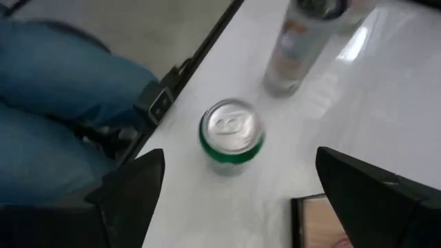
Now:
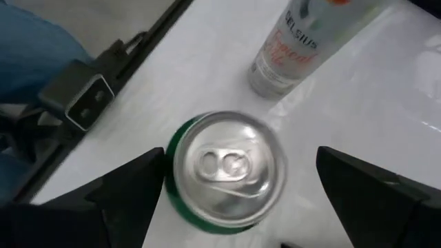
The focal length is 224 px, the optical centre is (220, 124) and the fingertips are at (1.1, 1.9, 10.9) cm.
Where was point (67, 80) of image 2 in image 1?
[149, 92]
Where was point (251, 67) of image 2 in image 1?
[264, 74]
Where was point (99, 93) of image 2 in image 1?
[165, 99]
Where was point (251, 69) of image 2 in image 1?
[265, 76]
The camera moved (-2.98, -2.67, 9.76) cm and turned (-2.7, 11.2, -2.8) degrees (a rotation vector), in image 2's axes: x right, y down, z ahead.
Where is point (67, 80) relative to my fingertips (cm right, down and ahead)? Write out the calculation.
Match in image 1: (149, 92)
Lens distortion: small
Corrected for the turn = (149, 92) rotated by (2.7, -11.2, 2.8) degrees = (98, 73)
Shift in x = 98 − 67 = 31 px
Pixels from centre = 98 − 220 = -122 px
Depth = (focal length × move right − pixels from centre × move ahead) ÷ shift = (224 × (-2.98) − (-122) × 9.76) ÷ 31 = (-667.52 − (-1190.72)) ÷ 31 = 523.2 ÷ 31 = 16.9 cm
Right of the camera = (x − centre x) × depth ÷ focal length = (67 − 220) × 16.9 ÷ 224 = -11.5 cm
Down from the camera = (y − centre y) × depth ÷ focal length = (80 − 124) × 16.9 ÷ 224 = -3.3 cm
From the fingertips = (right, down, depth) − fingertips = (-11.5, -3.3, 16.9) − (1.1, 1.9, 10.9) = (-12.6, -5.2, 6.0) cm
Would the fingertips close on that exact spot? no
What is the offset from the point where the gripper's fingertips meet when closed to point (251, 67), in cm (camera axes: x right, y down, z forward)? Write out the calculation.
Match in image 1: (264, 74)
Lens distortion: small
Corrected for the turn = (264, 74) rotated by (2.7, -11.2, 2.8) degrees = (223, 65)
Shift in x = 223 − 251 = -28 px
Pixels from centre = 223 − 220 = 3 px
Depth = (focal length × move right − pixels from centre × move ahead) ÷ shift = (224 × (-2.98) − 3 × 9.76) ÷ (-28) = (-667.52 − 29.28) ÷ (-28) = -696.8 ÷ (-28) = 24.9 cm
Right of the camera = (x − centre x) × depth ÷ focal length = (251 − 220) × 24.9 ÷ 224 = 3.4 cm
Down from the camera = (y − centre y) × depth ÷ focal length = (67 − 124) × 24.9 ÷ 224 = -6.3 cm
From the fingertips = (right, down, depth) − fingertips = (3.4, -6.3, 24.9) − (1.1, 1.9, 10.9) = (2.3, -8.2, 14.0) cm
Would the fingertips close on that exact spot? no
